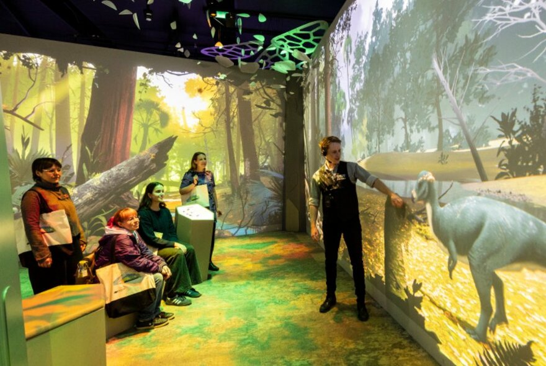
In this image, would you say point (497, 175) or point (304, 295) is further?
point (304, 295)

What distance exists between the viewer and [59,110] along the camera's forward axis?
4957mm

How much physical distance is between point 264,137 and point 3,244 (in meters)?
5.12

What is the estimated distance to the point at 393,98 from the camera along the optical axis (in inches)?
98.8

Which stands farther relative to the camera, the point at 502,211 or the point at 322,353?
the point at 322,353

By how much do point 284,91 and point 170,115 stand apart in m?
2.11

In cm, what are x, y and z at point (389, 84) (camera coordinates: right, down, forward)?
(92, -78, 258)

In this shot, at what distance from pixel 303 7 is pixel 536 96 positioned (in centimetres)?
389

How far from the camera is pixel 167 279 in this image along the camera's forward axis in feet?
9.70

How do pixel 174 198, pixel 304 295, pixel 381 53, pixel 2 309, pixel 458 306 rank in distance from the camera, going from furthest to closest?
pixel 174 198 → pixel 304 295 → pixel 381 53 → pixel 458 306 → pixel 2 309

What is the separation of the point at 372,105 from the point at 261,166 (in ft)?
11.2

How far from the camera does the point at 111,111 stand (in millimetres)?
5266

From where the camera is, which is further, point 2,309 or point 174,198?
point 174,198

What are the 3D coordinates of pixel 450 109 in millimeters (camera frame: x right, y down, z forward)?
(983, -408, 1820)

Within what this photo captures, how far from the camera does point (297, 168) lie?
20.2 ft

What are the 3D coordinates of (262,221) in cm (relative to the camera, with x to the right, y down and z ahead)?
(-20, 72, 619)

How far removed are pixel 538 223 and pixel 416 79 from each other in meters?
1.24

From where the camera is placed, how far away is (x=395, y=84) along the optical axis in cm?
248

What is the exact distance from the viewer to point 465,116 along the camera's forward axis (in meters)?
1.69

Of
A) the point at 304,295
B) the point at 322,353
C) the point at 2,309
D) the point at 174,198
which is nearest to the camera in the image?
the point at 2,309

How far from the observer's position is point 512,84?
1.37m

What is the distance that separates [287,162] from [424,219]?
414 centimetres

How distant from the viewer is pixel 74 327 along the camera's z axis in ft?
5.74
